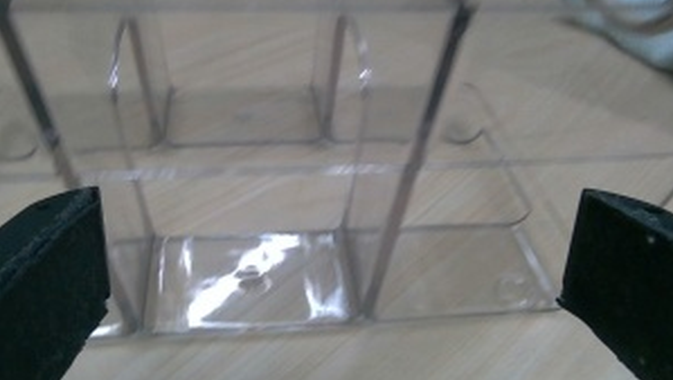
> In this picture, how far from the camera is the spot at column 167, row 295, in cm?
17.9 cm.
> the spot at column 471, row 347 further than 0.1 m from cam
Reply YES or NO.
YES.
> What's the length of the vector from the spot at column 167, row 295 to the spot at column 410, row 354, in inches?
3.6 in.
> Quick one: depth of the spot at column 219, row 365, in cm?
16.5 cm.
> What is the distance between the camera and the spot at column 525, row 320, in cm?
19.1 cm.
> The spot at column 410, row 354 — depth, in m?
0.176 m.
